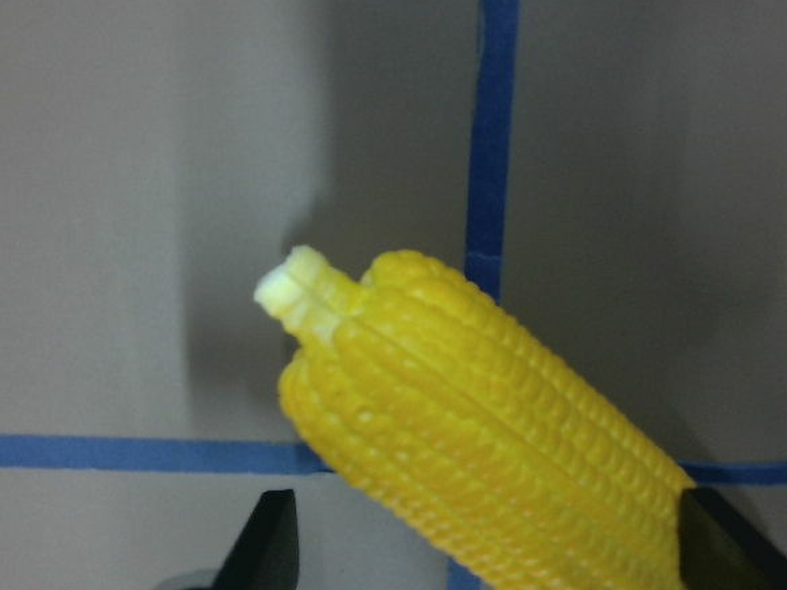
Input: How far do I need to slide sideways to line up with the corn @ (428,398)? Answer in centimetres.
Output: left by 1.3 cm
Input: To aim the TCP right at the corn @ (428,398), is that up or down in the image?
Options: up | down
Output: up
